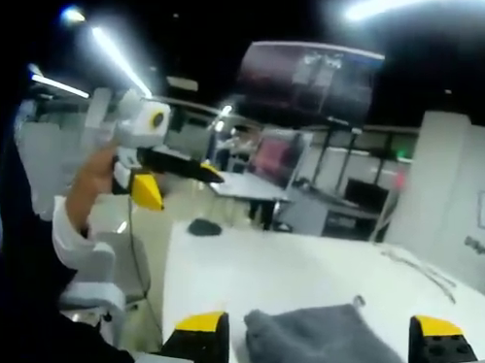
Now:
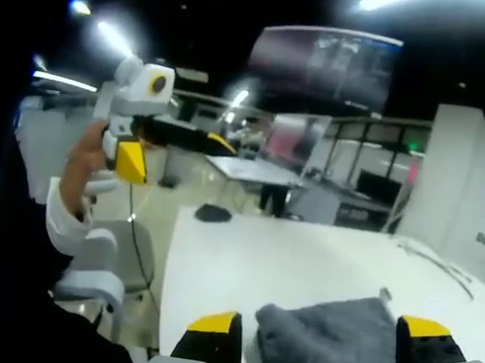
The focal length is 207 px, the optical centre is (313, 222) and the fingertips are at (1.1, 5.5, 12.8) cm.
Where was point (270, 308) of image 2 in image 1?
[257, 313]
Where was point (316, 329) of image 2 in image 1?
[296, 331]
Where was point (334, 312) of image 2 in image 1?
[312, 316]
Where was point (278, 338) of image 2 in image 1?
[263, 338]
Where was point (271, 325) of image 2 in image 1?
[257, 328]
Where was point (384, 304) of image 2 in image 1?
[357, 309]
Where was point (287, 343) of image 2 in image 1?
[270, 341]
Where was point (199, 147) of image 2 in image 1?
[193, 173]
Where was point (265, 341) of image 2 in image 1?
[252, 341]
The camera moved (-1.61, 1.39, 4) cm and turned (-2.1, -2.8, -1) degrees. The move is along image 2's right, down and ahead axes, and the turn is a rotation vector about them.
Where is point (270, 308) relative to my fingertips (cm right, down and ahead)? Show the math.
Same point in image 1: (257, 313)
Lens distortion: too large to triangulate
Estimated depth ≈ 19.9 cm
Right of the camera ≈ -4.4 cm
Down from the camera ≈ 9.0 cm
From the fingertips = (right, down, depth) − fingertips = (-4.4, 9.0, 19.9) − (1.1, 5.5, 12.8) = (-5.5, 3.5, 7.1) cm
Between the fingers? no
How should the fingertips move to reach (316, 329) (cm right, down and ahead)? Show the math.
Same point in image 1: (296, 331)
Lens distortion: too large to triangulate
Estimated depth ≈ 19.8 cm
Right of the camera ≈ 0.4 cm
Down from the camera ≈ 11.4 cm
From the fingertips = (right, down, depth) − fingertips = (0.4, 11.4, 19.8) − (1.1, 5.5, 12.8) = (-0.7, 5.9, 7.0) cm
Between the fingers? no
